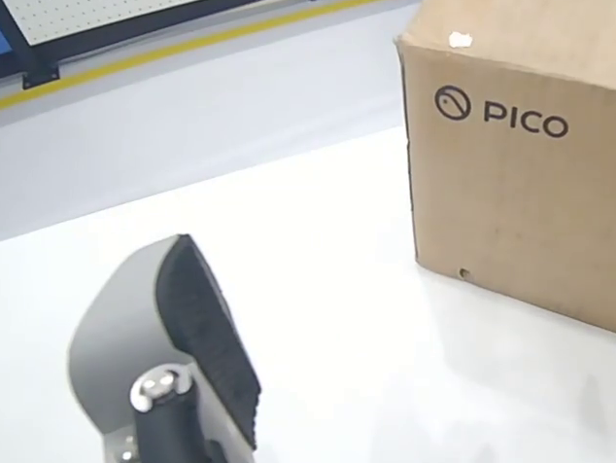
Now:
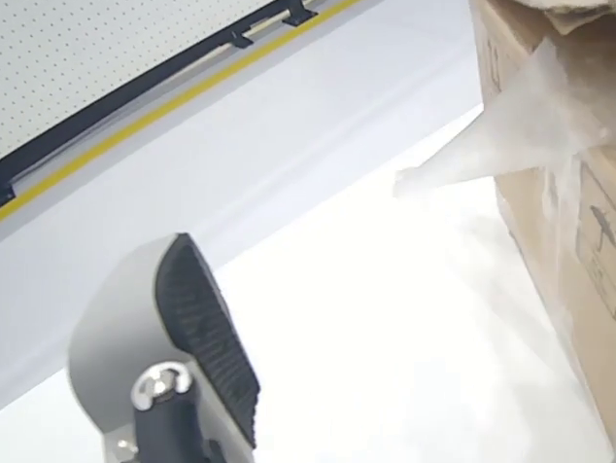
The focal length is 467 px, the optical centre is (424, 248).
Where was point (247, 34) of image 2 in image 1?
out of view
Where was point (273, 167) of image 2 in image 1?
[311, 118]
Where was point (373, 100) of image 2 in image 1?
hidden
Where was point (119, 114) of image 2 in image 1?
[178, 29]
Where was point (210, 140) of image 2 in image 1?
[258, 76]
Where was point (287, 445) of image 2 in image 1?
[297, 309]
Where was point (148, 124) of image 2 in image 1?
[202, 45]
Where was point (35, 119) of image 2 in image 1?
[98, 10]
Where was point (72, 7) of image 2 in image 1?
out of view
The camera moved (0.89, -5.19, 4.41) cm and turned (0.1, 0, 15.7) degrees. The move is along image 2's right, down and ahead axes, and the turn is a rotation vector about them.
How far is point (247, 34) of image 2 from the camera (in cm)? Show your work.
Same point in image 1: out of view, so can't triangulate
Estimated depth ≈ 210.0 cm
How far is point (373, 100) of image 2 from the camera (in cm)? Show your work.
Same point in image 1: hidden, so can't triangulate
Estimated depth ≈ 160.1 cm
